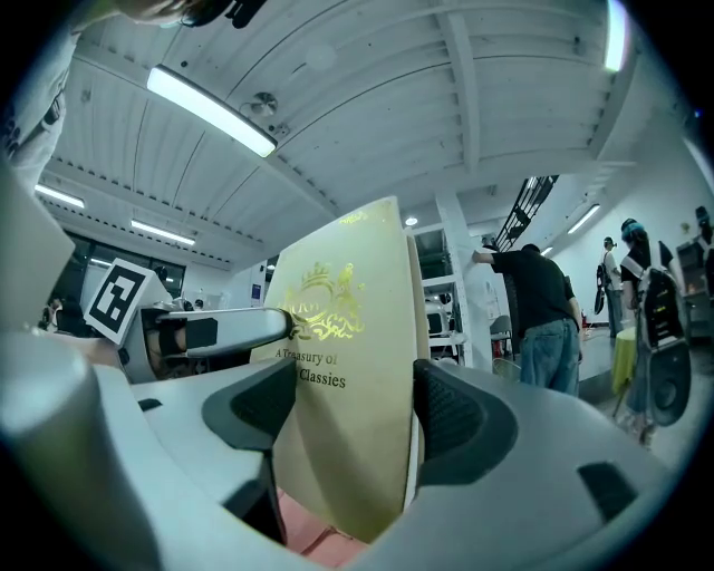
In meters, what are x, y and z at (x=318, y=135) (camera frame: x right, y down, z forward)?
(-0.356, -1.402, 1.308)

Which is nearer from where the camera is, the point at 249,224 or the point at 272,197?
the point at 272,197

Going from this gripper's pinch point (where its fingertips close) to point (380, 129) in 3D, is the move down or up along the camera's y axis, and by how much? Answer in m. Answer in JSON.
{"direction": "up", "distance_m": 1.494}

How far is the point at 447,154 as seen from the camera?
149.2 centimetres

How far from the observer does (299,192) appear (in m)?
1.82

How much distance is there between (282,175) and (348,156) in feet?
2.43

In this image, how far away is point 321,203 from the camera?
82.79 inches

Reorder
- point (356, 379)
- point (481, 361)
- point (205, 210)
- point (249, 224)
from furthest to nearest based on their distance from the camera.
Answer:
point (249, 224)
point (205, 210)
point (481, 361)
point (356, 379)

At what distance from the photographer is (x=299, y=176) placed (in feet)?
5.76

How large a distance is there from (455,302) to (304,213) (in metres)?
2.40

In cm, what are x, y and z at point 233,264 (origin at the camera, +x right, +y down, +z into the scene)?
(-351.8, -44.7, 424.0)

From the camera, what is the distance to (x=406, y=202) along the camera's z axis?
2.04 m

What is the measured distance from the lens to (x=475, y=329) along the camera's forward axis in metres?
1.22

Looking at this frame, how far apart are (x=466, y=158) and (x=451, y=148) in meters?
0.21

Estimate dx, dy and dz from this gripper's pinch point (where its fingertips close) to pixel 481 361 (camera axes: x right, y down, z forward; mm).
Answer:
(1056, 628, 1020)

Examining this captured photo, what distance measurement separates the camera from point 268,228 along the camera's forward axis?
2778 millimetres

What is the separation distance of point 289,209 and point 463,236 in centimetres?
234.3

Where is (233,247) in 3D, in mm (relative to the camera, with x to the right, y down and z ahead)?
(-2761, -757, 3299)

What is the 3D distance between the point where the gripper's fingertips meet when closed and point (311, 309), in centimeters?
4.0

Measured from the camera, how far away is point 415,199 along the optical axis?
200.0cm

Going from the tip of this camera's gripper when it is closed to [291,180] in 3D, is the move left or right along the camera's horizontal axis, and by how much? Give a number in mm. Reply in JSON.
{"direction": "left", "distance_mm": 702}

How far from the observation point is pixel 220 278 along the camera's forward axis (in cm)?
395.1

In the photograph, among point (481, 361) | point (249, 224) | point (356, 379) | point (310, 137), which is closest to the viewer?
point (356, 379)

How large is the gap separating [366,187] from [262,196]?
1.44 m

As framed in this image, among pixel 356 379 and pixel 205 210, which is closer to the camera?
pixel 356 379

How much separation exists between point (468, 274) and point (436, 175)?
1295 mm

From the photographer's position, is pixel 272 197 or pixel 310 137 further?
pixel 272 197
